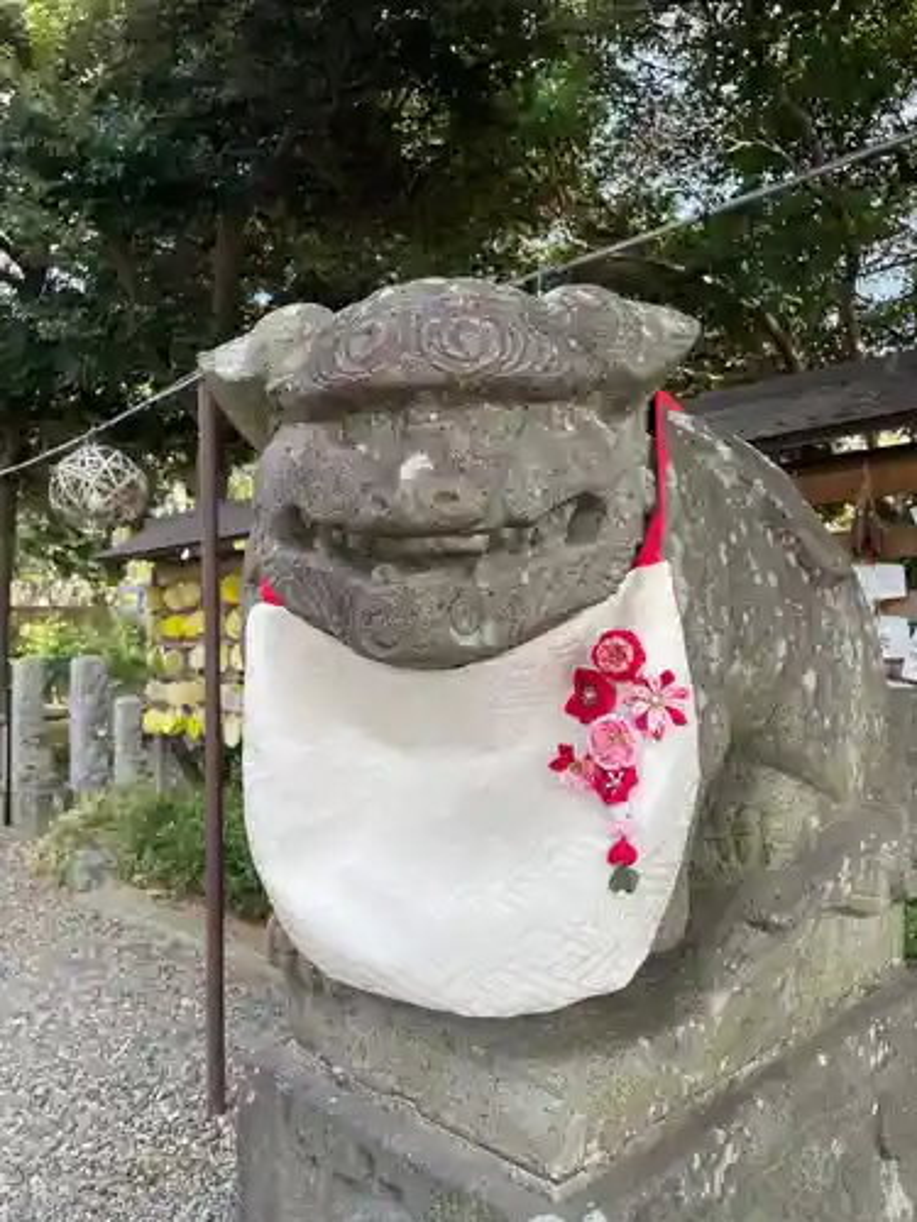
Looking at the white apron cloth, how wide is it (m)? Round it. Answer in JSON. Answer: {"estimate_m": 0.4}
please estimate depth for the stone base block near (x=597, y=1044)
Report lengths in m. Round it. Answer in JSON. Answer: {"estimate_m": 1.6}
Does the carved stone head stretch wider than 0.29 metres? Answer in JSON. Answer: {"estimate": true}
